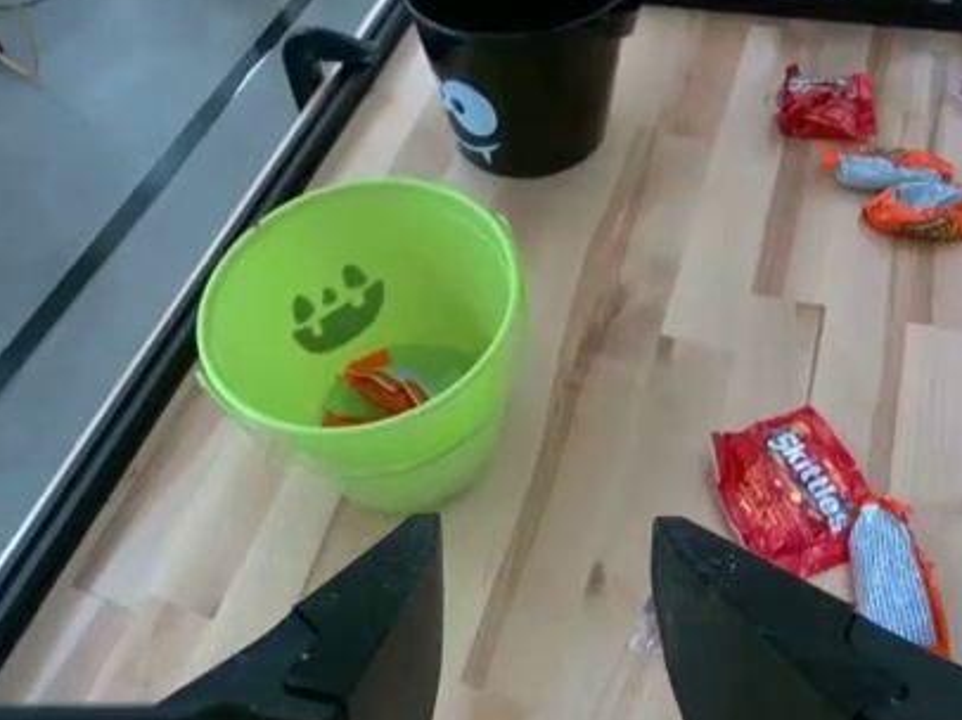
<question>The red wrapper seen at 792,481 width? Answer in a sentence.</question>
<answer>The physical width of the red wrapper seen at 792,481 comes out to 7.2 cm.</answer>
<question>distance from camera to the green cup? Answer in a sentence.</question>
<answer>Seen from the camera, the green cup lies at a depth of 41.9 cm.</answer>
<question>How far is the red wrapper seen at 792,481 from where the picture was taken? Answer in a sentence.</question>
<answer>The camera is separated from the red wrapper seen at 792,481 by 38.5 cm.</answer>
